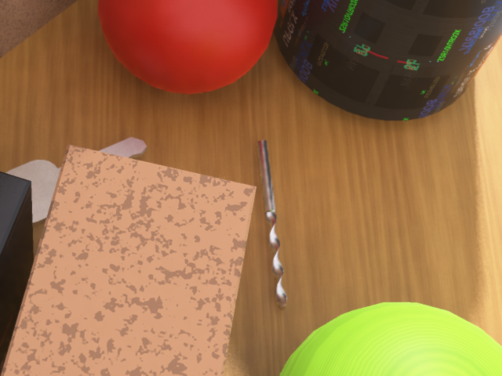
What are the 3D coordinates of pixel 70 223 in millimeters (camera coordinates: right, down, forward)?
(-47, 9, 266)

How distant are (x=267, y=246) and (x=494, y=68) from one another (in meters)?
0.124

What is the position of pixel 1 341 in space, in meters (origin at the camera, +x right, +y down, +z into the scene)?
(-0.073, 0.045, 0.298)

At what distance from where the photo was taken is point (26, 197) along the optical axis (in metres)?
0.265

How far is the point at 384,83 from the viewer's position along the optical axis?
350mm

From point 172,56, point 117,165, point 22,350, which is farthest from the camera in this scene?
point 172,56

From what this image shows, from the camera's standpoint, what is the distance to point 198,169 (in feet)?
1.162

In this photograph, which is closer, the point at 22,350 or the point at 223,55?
the point at 22,350

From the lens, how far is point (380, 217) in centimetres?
35.8

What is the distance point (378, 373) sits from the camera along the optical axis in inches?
10.12

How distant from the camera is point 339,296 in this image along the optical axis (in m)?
0.341

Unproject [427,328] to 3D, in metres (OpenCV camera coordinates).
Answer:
(0.046, 0.037, 0.268)

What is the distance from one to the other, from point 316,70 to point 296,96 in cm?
1.8

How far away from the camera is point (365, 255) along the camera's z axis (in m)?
0.350

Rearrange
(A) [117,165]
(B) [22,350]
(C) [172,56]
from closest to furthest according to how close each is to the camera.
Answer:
(B) [22,350]
(A) [117,165]
(C) [172,56]

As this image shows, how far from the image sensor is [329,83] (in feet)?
1.185

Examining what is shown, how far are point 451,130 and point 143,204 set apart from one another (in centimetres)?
15.2

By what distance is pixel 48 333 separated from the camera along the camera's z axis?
0.252 metres

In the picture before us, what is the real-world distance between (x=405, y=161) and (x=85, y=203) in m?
0.143

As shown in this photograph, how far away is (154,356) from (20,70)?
14.7 cm

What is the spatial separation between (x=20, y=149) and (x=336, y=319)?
5.10 inches

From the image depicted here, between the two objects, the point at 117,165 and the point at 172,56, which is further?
the point at 172,56
